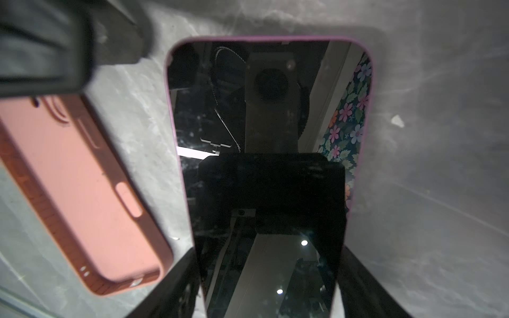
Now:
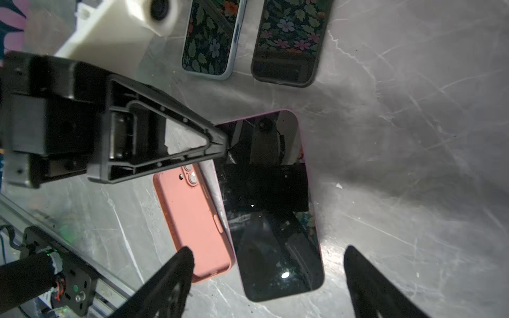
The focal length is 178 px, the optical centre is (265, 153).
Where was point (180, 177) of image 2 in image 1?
[36, 102]
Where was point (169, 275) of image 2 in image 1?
on the gripper
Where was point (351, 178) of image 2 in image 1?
[432, 102]
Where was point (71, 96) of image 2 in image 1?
out of view
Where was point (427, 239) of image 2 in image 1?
out of view
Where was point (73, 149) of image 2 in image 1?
out of view
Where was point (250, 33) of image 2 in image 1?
out of view
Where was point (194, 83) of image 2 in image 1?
out of view
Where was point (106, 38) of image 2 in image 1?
out of view
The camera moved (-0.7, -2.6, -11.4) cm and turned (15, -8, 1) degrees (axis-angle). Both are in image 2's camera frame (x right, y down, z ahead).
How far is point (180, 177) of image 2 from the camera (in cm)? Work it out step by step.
Same point in image 1: (36, 102)
Lens distortion: small
With the camera's turn undone = (36, 102) rotated by (-15, 8, -1) degrees = (97, 157)
Disparity in x = 97 - 180 = -83 px
Pixels from centre = 97 - 265 = -168 px
Depth = (focal length * move right - pixels from centre * move ahead) / disparity = (178 * (-0.7) - (-168) * (-11.4)) / (-83) = (-124.6 - 1915.2) / (-83) = -2039.8 / (-83) = 24.6 cm
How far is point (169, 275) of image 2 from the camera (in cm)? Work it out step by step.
Same point in image 1: it moves with the camera, so can't triangulate
Depth by eye ≈ 7.1 cm
